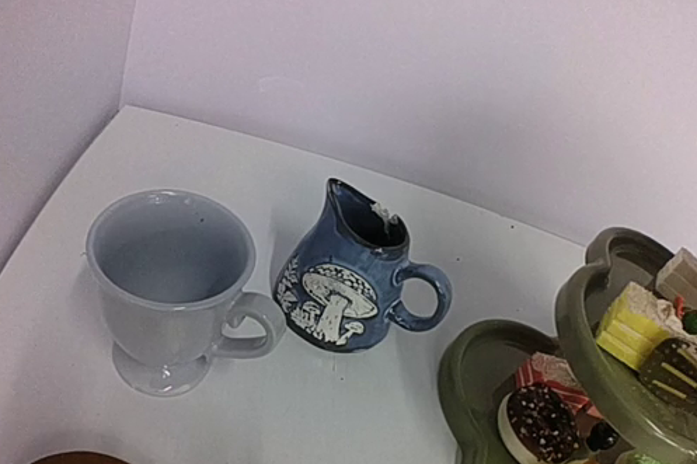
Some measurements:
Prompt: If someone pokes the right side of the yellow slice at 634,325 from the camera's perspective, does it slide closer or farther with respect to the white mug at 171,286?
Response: Closer

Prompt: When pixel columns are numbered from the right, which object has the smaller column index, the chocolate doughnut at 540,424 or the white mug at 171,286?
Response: The chocolate doughnut

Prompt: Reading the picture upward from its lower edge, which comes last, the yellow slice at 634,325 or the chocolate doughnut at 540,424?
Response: The yellow slice

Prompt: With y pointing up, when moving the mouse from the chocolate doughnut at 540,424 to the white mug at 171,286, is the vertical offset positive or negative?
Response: Positive

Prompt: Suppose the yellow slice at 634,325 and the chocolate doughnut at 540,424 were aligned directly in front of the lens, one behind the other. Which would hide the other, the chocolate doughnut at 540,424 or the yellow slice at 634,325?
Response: The yellow slice

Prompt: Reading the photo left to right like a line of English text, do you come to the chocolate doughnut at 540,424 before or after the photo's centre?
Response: After

